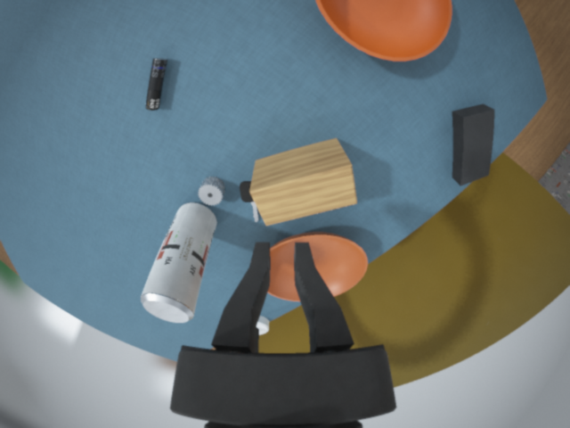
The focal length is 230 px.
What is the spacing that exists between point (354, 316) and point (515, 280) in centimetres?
48.6

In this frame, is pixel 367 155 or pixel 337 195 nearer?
pixel 337 195

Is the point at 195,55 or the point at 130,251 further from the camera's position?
the point at 130,251

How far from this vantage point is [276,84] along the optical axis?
7.12 inches

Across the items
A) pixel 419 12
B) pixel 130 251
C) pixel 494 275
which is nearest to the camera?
pixel 419 12

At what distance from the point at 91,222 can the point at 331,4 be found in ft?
1.41

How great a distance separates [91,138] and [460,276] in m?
0.76

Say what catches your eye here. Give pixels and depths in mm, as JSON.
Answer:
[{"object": "bowl", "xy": [328, 259], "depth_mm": 331}, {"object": "battery", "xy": [156, 83], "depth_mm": 159}, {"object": "key", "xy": [247, 196], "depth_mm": 255}, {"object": "box", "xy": [472, 143], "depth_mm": 187}, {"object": "can", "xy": [180, 265], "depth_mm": 191}, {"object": "gear", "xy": [211, 191], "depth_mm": 233}]

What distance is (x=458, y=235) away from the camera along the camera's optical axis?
1.609 ft

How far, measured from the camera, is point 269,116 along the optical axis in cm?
20.1

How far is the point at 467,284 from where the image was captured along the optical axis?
41.1 cm

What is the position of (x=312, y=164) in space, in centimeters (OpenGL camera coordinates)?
(2.3, 4.2, -18.8)

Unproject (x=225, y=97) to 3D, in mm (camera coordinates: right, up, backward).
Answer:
(-55, 107, -187)

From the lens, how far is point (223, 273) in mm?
357

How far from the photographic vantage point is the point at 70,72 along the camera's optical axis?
13.8 centimetres

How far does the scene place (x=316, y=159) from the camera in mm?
192

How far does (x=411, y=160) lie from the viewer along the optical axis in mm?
231

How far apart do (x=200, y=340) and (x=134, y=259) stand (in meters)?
0.41
